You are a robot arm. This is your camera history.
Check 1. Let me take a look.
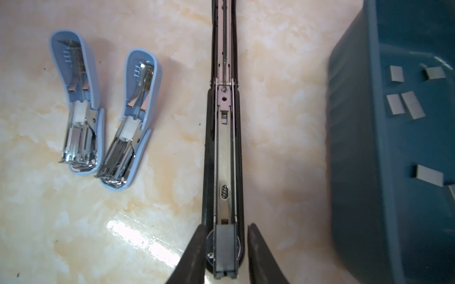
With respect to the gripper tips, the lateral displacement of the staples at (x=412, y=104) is 0.190 m right.
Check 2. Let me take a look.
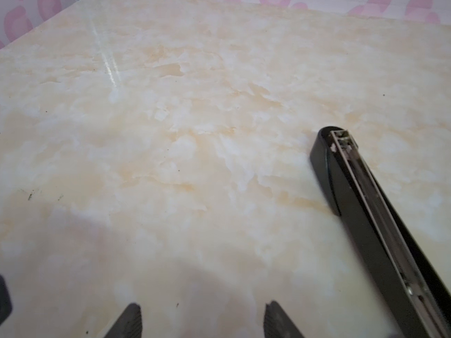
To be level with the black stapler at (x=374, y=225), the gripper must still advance 0.051 m.
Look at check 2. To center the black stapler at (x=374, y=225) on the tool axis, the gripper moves 0.106 m right and 0.003 m up.
